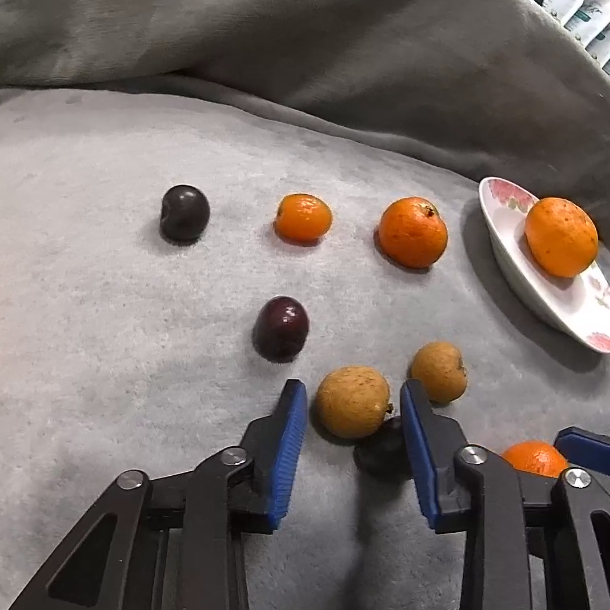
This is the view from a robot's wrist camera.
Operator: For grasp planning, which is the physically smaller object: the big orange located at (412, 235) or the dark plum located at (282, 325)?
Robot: dark plum
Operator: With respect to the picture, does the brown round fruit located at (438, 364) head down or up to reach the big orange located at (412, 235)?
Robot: up
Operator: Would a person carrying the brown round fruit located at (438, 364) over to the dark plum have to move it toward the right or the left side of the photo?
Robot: left
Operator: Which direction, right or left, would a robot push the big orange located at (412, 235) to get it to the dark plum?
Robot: left
